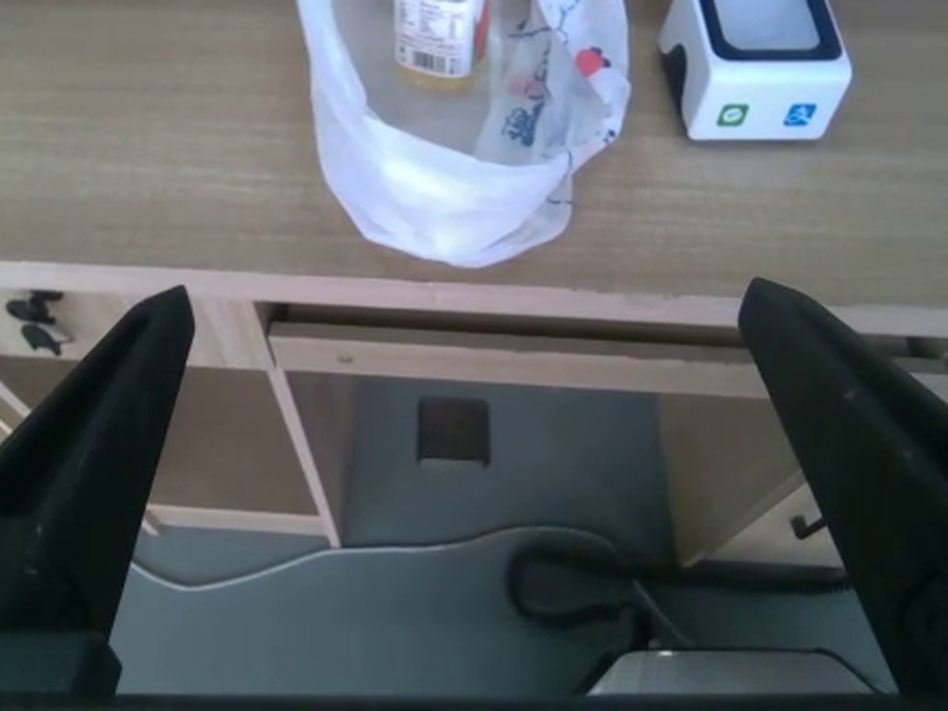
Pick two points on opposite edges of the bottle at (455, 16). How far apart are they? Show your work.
Physical span ≈ 6.0 cm
Edges: (396, 16), (488, 16)
Apparent span = 488 - 396 = 92 px
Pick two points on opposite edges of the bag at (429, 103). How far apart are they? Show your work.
Physical span ≈ 18.5 cm
Edges: (313, 103), (625, 103)
Apparent span = 625 - 313 = 312 px
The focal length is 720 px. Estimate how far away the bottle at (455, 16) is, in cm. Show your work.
Depth = focal length * physical span / apparent span = 720 * 6.0 / 92 = 47.0 cm
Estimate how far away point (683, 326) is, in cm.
49.2
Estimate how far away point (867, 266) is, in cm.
41.9
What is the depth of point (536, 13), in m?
0.527
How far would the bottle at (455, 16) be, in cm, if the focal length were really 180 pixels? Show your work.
Depth = focal length * physical span / apparent span = 180 * 6.0 / 92 = 11.7 cm
